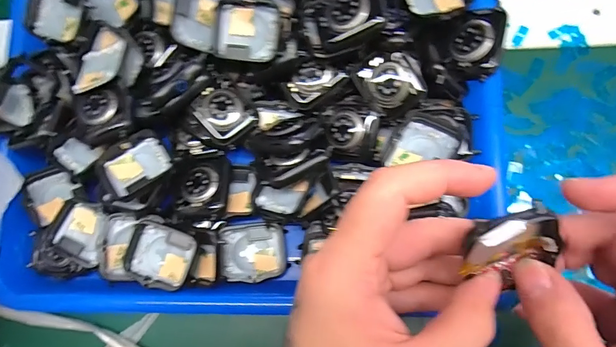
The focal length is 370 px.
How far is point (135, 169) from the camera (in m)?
0.231
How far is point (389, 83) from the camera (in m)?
0.234
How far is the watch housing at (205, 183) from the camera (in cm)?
24.8
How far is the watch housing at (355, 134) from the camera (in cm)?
24.1
